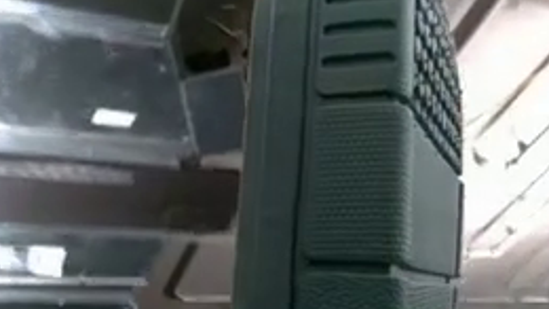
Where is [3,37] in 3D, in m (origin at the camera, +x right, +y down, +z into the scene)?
(-0.727, -0.309, 1.867)

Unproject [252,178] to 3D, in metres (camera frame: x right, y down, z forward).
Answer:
(-0.003, 0.004, 0.106)

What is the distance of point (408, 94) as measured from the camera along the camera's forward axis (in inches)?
4.03

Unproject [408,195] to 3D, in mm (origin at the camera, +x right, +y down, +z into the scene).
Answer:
(19, 6, 99)

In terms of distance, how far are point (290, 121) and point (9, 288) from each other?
303.5 centimetres

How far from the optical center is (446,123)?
130 mm

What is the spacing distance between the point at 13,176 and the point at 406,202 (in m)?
2.411

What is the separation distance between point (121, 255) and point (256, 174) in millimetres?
2858

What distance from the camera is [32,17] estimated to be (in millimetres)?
1808

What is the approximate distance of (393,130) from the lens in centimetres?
10.1

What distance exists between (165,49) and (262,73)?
1.957 meters

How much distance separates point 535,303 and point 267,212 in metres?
5.502

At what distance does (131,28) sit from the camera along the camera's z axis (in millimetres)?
1901

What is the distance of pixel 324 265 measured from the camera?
97 millimetres

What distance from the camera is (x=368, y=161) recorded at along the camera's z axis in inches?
3.95

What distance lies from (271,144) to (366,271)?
0.080 ft

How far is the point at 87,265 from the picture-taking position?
2.876 m

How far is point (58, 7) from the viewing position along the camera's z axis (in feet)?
5.887
